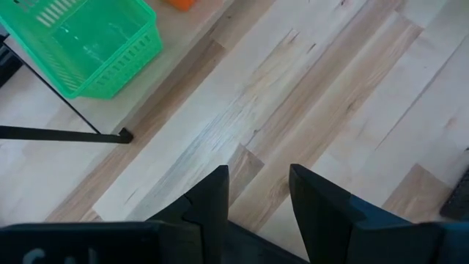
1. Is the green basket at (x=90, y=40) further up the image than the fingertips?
Yes.
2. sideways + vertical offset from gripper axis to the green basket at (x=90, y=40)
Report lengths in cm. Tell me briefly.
Shift 19.5 cm left and 6.5 cm up.
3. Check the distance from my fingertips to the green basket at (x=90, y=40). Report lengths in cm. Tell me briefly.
About 30.2 cm from the green basket.
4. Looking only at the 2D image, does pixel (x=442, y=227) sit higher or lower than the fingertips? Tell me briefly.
In the 2D image, pixel (x=442, y=227) appears lower than the fingertips.
